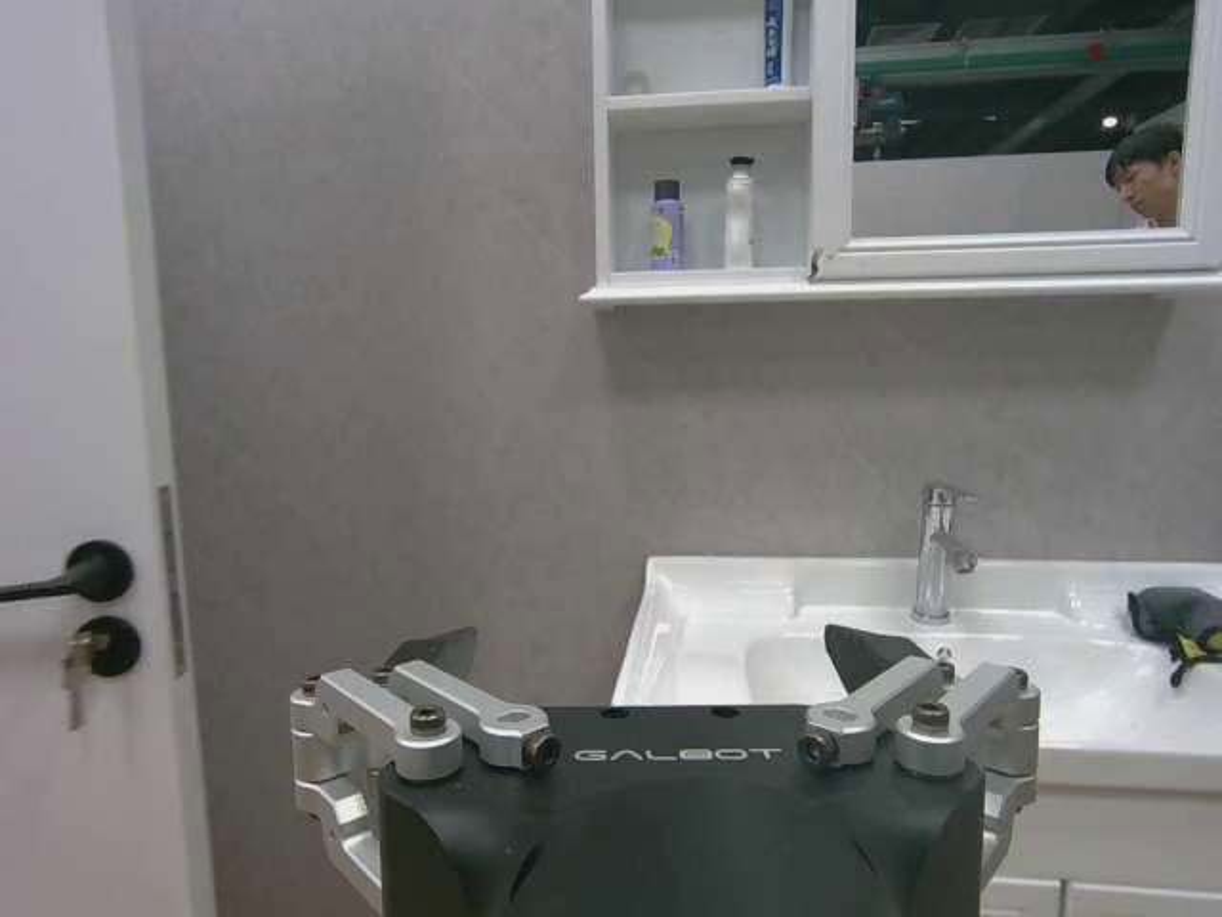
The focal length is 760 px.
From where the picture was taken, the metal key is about 55.6 centimetres away.
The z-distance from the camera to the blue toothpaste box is 93.5 centimetres.
